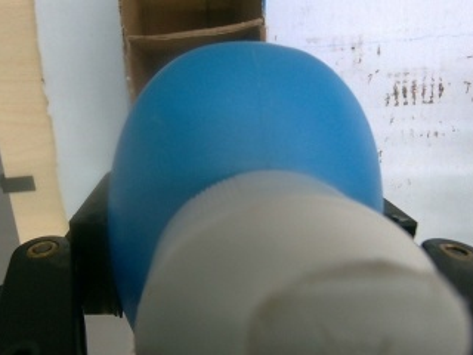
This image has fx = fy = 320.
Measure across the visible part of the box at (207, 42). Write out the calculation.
Physical size: about 9.8 cm
Edge pixels: (125, 50), (263, 37)
Size in pixels = sqrt((263 - 125)^2 + (50 - 37)^2) = 139 px
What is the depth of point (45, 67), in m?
0.388
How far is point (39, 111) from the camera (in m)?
0.410
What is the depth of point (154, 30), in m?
0.368
